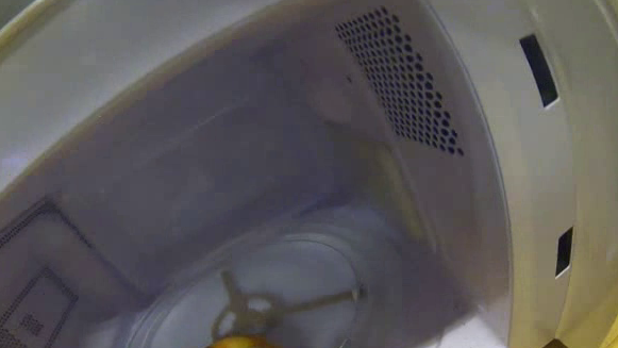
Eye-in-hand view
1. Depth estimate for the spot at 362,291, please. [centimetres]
20.0 cm
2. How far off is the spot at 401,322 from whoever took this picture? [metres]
0.167 m
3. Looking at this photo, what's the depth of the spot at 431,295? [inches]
6.9 in
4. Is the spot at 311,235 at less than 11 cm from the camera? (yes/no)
no
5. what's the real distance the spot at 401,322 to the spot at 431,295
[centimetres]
2.4 cm
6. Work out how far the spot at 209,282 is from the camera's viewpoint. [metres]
0.265 m
